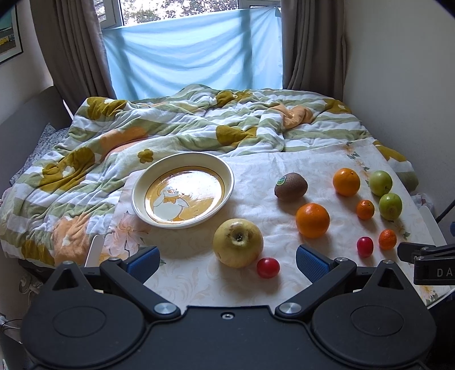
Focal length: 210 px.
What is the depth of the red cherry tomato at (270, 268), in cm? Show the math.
Real size ≈ 3.3 cm
Opposite edges: (256, 268), (280, 268)
Apparent size = 280 − 256 = 24 px
Depth = focal length × real size / apparent size = 210 × 3.3 / 24 = 28.9 cm
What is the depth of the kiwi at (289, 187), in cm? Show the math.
Real size ≈ 6.0 cm
Opposite edges: (277, 198), (303, 177)
Apparent size = √((303 − 277)² + (198 − 177)²) = 33 px
Depth = focal length × real size / apparent size = 210 × 6.0 / 33 = 38.2 cm
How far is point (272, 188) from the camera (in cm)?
40.4
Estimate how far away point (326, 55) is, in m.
1.097
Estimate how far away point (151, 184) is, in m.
0.424
